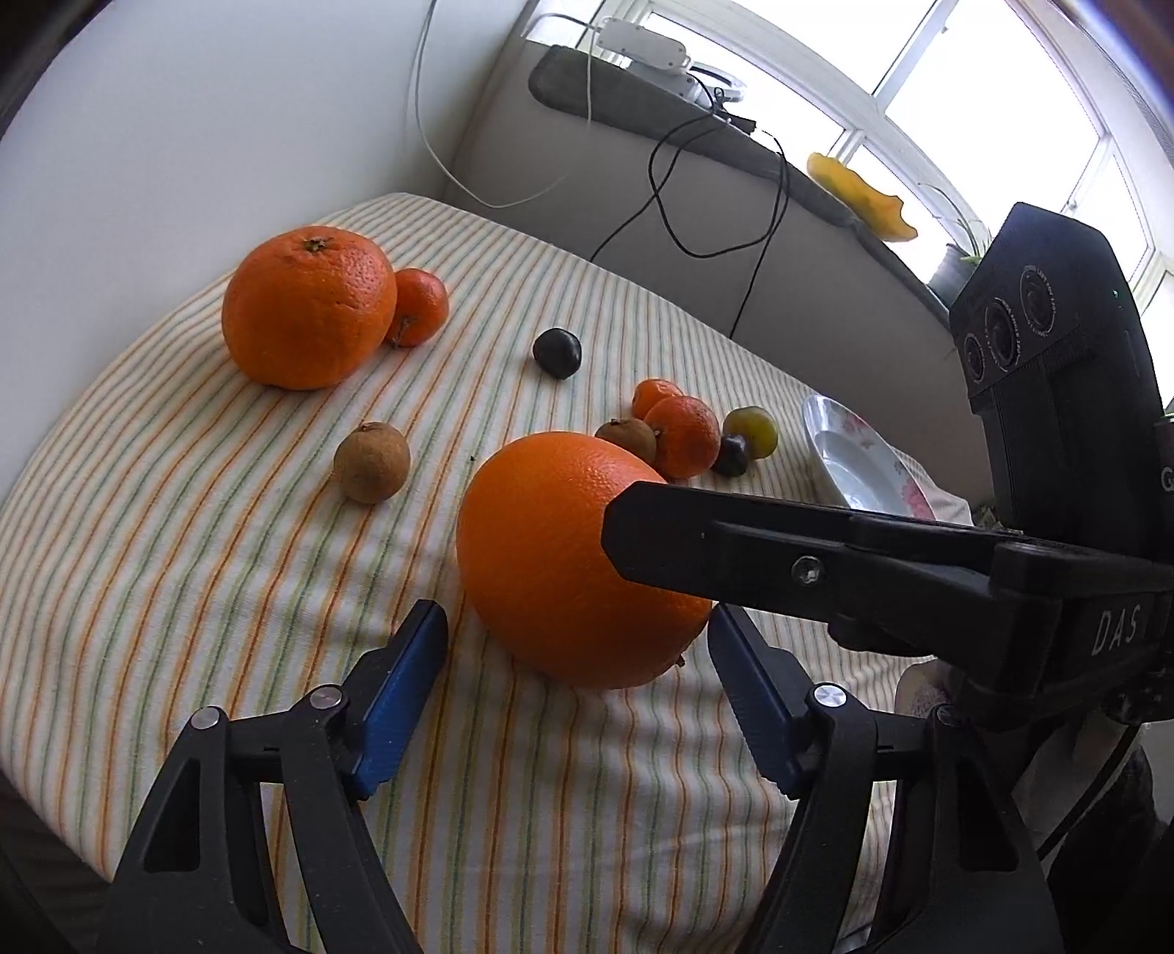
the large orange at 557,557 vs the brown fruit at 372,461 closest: The large orange.
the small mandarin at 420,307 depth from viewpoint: 7.1 inches.
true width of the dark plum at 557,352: 1.0 inches.
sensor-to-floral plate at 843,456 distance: 12.2 inches.
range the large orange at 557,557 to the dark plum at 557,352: 5.8 inches.
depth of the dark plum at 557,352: 8.6 inches.
